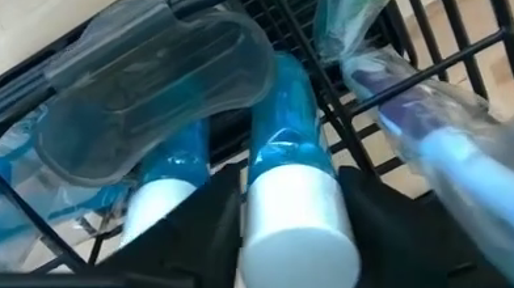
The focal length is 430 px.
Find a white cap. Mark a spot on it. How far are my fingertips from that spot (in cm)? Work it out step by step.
Where the fingertips would meet: at (288, 183), depth ≈ 11.0 cm
White cap: at (300, 257), depth ≈ 7.8 cm
Ahead = object depth - fingertip depth = 7.8 - 11.0 = -3.2 cm
Right of the fingertips ≈ -0.1 cm
Down from the fingertips ≈ 0.8 cm
Distance = sqrt(ahead^2 + right^2 + down^2) = sqrt((-3.2)^2 + (-0.1)^2 + 0.8^2) = 3.3 cm
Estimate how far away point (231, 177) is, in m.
0.092
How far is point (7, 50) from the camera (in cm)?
17.9
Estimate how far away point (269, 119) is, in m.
0.110
